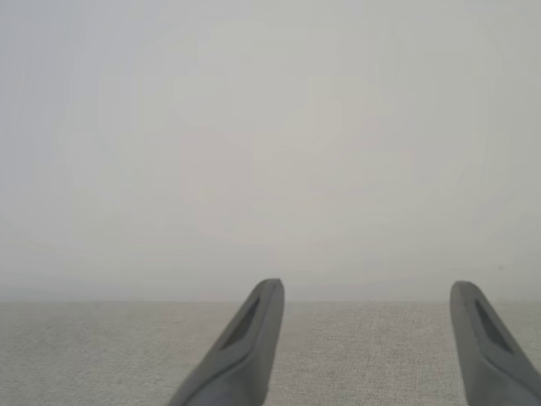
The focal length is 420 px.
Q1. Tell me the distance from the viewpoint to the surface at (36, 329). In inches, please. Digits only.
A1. 19.1

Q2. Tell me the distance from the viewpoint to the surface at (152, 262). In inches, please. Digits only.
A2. 24.2

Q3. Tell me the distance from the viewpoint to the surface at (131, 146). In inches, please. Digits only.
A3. 22.1

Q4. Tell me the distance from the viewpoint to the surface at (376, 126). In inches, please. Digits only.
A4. 18.6

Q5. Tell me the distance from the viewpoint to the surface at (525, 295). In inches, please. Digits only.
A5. 18.9

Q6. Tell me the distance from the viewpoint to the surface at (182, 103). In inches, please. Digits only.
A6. 20.7

